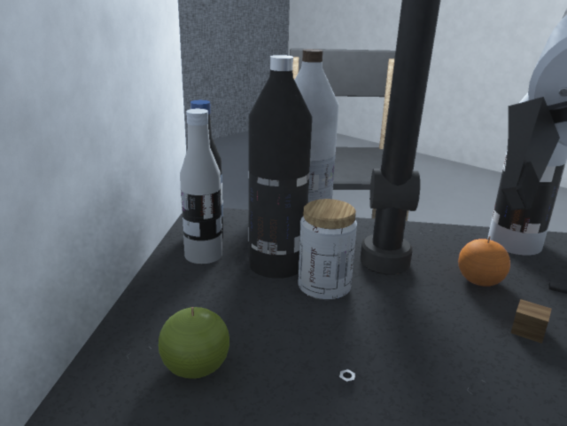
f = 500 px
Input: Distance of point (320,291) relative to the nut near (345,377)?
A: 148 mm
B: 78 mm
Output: A
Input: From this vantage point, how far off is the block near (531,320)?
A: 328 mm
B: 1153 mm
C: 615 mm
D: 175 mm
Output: C
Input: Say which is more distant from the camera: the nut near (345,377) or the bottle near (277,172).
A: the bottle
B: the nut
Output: A
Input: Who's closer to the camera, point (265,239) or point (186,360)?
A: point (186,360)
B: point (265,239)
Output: A
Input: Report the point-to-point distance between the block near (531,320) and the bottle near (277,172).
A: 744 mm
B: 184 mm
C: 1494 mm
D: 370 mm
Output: D
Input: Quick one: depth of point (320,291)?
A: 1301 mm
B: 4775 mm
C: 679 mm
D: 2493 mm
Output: C
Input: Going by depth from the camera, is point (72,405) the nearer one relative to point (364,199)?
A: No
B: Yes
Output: B
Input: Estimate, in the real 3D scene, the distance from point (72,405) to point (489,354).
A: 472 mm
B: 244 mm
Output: A
